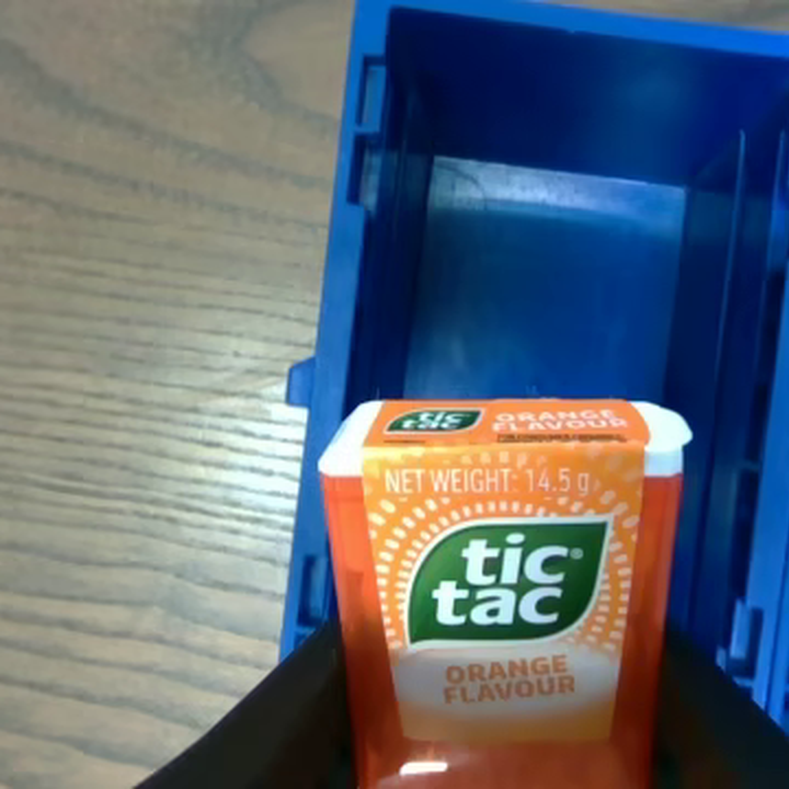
Prompt: in gripper-cam coordinates, is the orange mint box at x=509, y=579 an up move or a down move?
Response: up

